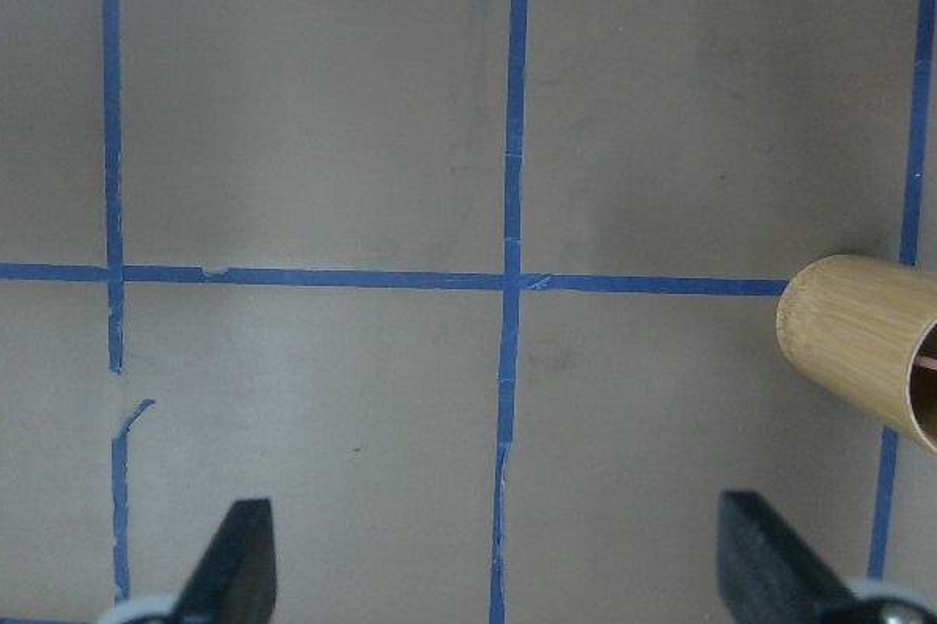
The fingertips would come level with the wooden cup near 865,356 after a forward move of 18.3cm.
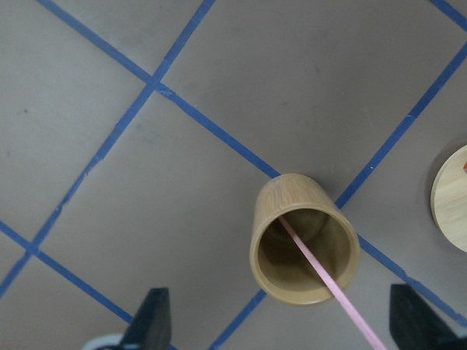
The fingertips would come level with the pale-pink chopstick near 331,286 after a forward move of 10.3cm.
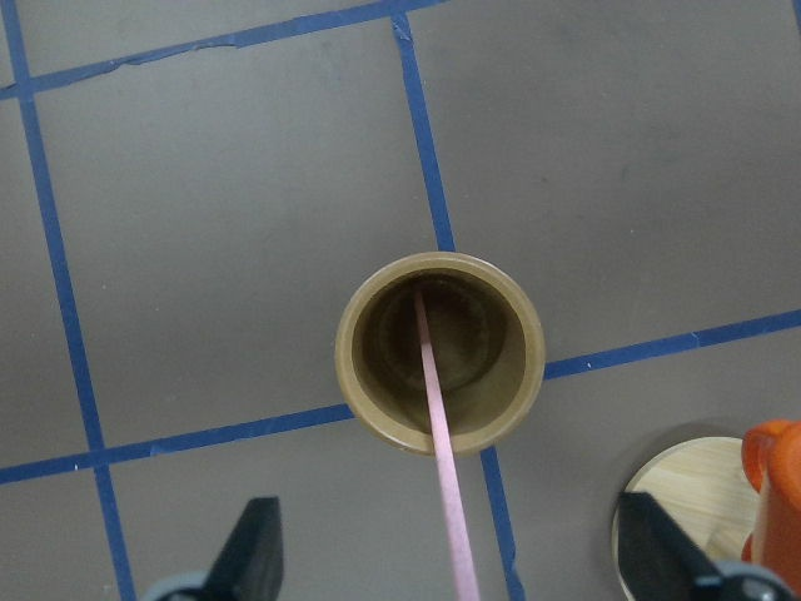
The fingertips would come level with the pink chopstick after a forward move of 5.0cm.
